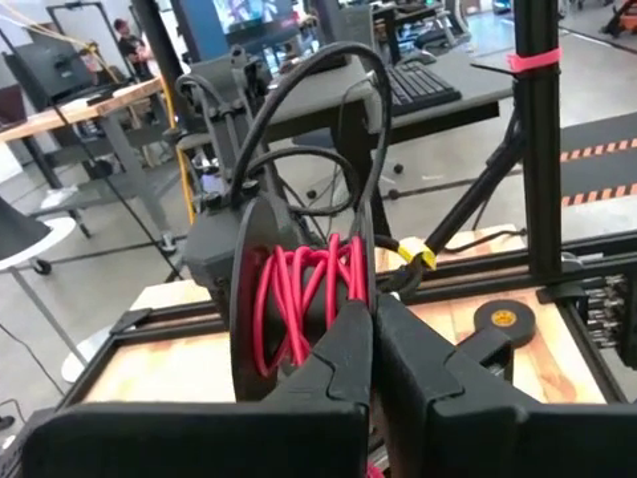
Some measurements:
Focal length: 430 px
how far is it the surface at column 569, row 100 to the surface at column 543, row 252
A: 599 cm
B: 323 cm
B
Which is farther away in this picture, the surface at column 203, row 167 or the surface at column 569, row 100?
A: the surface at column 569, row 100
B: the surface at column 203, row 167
A
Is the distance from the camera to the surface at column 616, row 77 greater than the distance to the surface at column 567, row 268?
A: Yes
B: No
A
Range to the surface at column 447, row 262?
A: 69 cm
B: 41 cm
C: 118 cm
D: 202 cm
A
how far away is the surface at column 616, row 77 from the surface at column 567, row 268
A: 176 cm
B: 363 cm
B
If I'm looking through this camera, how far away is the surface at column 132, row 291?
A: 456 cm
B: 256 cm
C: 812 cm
B
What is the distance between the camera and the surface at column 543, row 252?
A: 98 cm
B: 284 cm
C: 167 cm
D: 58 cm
D
